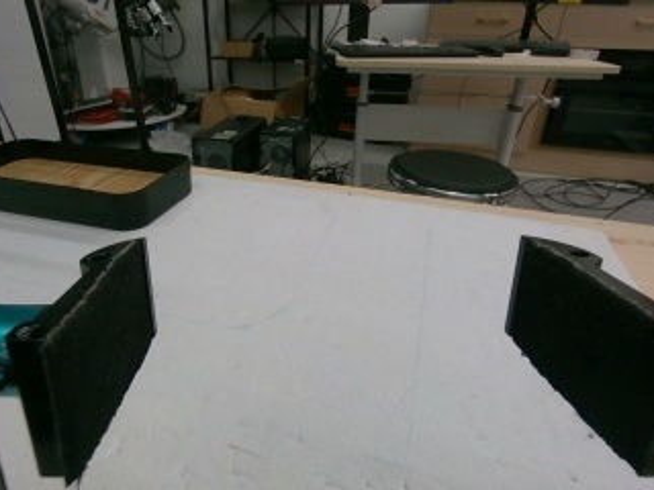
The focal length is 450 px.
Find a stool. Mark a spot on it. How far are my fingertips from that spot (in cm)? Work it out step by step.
Where the fingertips would meet: pixel (318, 278), depth ≈ 11.2 cm
Stool: pixel (432, 172), depth ≈ 108.6 cm
Ahead = object depth − fingertip depth = 108.6 − 11.2 = 97.4 cm
Right of the fingertips ≈ 35.9 cm
Down from the fingertips ≈ -18.9 cm
Straight-line distance = √(ahead² + right² + down²) = √(97.4² + 35.9² + (-18.9)²) = 105.5 cm
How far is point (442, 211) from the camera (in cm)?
36.2
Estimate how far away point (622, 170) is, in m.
2.17
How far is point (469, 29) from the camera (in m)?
2.10
